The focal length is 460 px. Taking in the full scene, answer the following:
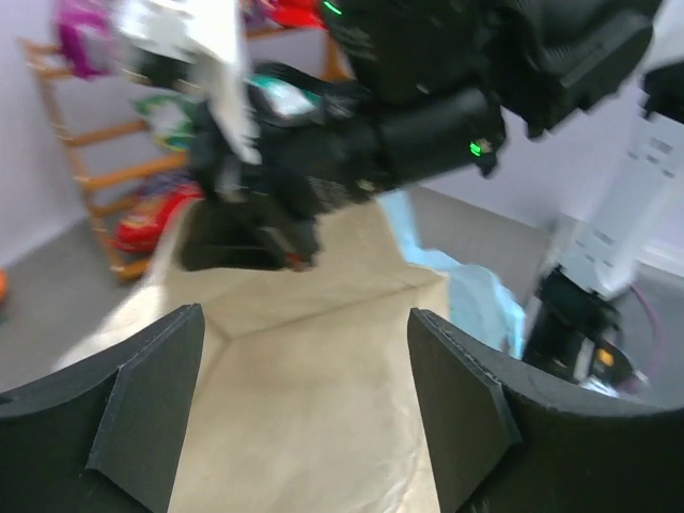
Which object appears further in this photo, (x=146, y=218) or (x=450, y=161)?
(x=146, y=218)

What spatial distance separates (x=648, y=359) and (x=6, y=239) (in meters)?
0.95

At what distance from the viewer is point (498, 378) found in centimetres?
8.7

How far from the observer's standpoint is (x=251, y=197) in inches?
8.26

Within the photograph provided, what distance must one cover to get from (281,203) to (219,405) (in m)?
0.31

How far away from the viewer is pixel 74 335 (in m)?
0.59

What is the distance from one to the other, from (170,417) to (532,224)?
826 millimetres

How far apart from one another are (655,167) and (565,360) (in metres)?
0.27

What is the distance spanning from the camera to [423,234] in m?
0.80

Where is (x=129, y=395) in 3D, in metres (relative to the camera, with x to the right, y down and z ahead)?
(-0.041, 0.027, 0.087)

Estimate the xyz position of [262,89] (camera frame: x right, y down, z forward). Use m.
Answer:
(-0.040, -0.084, 0.230)

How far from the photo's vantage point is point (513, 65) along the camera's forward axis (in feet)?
0.68

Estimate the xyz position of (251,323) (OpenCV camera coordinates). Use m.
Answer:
(-0.098, 0.072, 0.490)

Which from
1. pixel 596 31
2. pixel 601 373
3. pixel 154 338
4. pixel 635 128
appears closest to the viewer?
pixel 154 338

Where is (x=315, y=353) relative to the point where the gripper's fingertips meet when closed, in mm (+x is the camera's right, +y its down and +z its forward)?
(-15, 81, 325)

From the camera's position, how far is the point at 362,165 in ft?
0.71

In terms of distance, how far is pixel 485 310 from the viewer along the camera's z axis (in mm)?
526

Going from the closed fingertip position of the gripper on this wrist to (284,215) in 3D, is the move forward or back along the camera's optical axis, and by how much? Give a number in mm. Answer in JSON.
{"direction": "forward", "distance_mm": 75}

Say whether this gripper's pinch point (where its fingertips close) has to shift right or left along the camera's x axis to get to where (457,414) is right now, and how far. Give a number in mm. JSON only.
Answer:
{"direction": "right", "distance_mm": 38}

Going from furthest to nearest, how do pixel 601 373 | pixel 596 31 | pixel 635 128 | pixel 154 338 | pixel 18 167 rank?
pixel 18 167 → pixel 601 373 → pixel 635 128 → pixel 596 31 → pixel 154 338

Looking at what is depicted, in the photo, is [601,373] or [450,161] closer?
[450,161]

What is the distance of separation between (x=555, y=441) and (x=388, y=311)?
404mm

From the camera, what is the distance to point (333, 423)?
0.44 metres

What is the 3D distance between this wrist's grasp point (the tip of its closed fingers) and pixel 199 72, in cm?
10.1

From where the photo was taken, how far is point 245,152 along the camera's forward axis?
20.4cm

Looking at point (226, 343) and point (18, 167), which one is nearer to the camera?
point (226, 343)

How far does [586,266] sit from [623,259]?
0.04 m
